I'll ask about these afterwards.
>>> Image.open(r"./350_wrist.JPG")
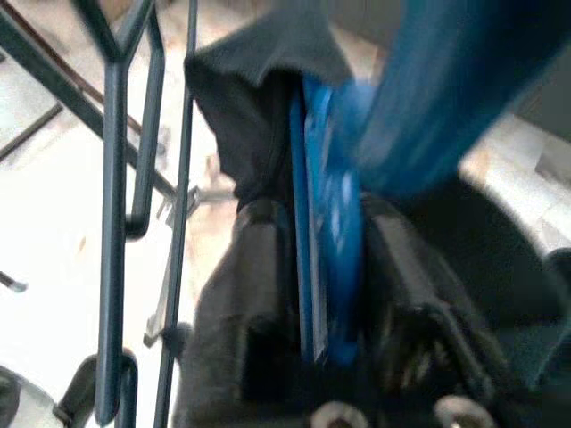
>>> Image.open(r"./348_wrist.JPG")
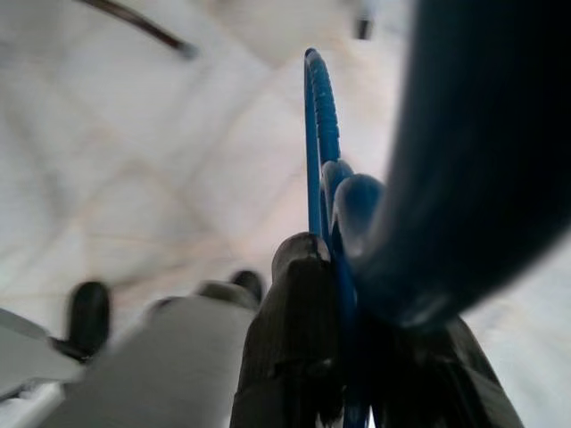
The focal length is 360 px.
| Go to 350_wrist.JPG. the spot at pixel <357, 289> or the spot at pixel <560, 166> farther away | the spot at pixel <560, 166> |
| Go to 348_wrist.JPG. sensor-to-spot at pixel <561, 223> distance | 7.7 cm |
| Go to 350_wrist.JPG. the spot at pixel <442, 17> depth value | 6.4 cm |
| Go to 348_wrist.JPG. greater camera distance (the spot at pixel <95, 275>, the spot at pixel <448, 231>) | the spot at pixel <95, 275> |
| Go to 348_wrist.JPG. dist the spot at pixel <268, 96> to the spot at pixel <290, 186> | 17.7 cm |
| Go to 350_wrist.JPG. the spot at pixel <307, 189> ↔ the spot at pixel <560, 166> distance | 118.5 cm |
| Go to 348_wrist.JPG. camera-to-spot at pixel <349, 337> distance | 7.6 cm |
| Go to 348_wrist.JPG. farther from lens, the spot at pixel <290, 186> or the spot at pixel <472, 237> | the spot at pixel <290, 186> |
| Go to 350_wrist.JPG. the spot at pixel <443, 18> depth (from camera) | 6.3 cm |
